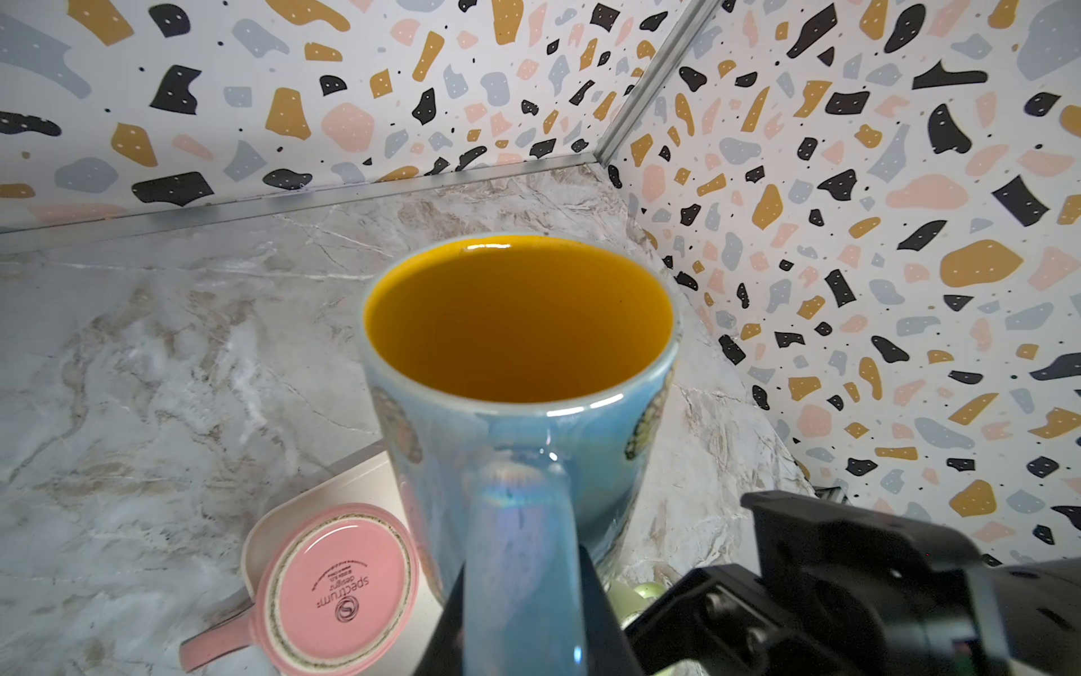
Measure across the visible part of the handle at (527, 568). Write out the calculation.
True span: about 2.1 cm
Edge pixels: (465, 568), (579, 568)
Span in the image = 579 - 465 = 114 px
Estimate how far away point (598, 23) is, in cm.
49.8
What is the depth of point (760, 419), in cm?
65.3
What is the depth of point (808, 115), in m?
0.544
